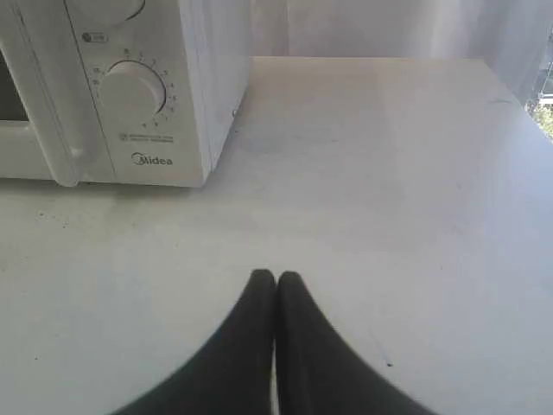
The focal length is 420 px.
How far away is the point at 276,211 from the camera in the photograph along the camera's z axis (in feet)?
1.247

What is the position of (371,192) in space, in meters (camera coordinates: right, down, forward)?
(0.088, 0.003, 0.390)

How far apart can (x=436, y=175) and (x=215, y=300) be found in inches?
9.33

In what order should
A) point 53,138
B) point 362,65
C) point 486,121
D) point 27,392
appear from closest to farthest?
point 27,392 → point 53,138 → point 486,121 → point 362,65

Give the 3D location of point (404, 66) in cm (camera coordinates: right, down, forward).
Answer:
(18.8, -17.8, 62.2)

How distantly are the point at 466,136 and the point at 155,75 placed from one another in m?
0.321

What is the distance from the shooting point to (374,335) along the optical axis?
0.893 feet

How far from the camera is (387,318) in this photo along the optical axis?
11.05 inches

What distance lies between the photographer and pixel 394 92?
556 mm

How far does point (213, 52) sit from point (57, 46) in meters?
0.131

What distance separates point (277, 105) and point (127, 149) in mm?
241

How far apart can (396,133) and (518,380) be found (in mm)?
286

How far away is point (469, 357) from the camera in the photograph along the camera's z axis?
10.02 inches

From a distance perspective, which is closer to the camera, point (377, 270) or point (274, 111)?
point (377, 270)

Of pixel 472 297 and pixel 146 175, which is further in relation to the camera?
pixel 146 175

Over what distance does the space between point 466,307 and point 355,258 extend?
0.267ft

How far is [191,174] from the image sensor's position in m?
0.377

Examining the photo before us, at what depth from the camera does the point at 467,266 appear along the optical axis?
0.310 m

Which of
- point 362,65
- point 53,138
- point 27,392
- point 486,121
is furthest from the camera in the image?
point 362,65

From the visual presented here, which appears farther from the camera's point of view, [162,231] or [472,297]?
[162,231]

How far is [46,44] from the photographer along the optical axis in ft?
0.993

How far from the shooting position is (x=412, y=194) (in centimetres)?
38.2

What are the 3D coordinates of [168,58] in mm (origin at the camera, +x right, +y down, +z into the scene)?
(-78, -96, 314)
